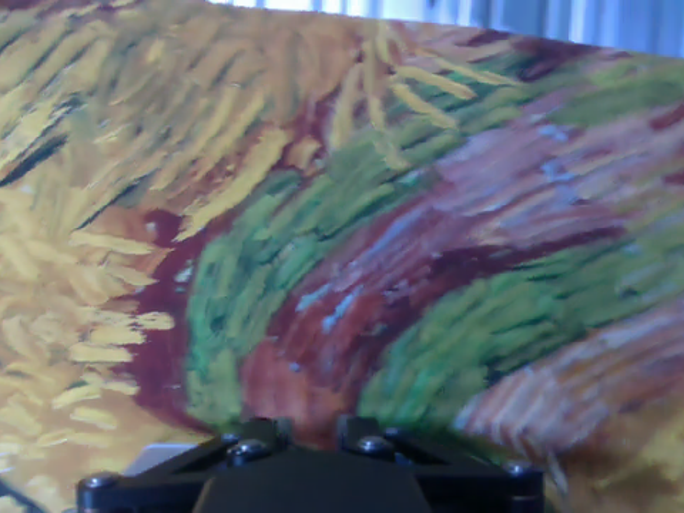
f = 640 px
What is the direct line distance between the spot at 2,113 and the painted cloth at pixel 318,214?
232 mm.

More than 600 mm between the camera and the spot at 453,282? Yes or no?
No.

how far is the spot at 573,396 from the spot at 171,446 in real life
268 mm.

